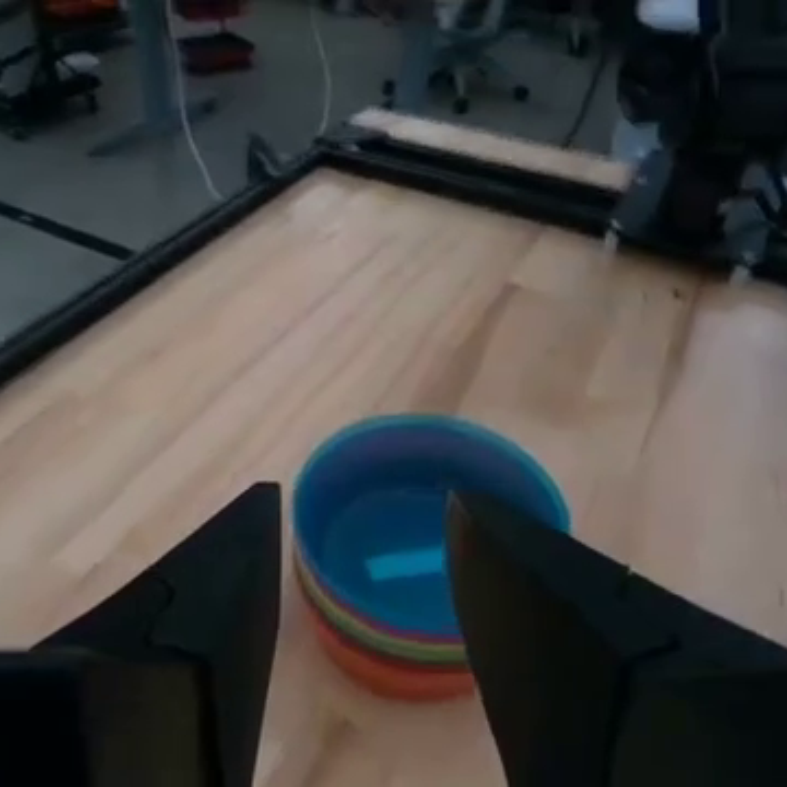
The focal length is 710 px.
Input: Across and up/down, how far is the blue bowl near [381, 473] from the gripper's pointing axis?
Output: Right 1.1 in / down 4.0 in.
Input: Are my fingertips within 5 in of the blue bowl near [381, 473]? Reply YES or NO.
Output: NO.
